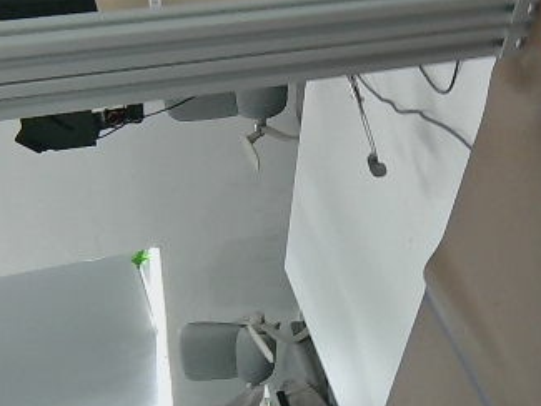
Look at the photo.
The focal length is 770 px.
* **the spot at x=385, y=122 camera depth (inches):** 48.2
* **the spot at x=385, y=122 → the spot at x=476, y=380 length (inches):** 19.7
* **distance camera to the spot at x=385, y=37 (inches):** 23.6
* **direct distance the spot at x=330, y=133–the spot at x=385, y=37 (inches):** 34.6
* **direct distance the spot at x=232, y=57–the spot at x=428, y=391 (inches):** 23.1
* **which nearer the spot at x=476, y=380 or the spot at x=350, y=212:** spot at x=476, y=380
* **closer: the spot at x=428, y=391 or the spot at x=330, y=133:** spot at x=428, y=391
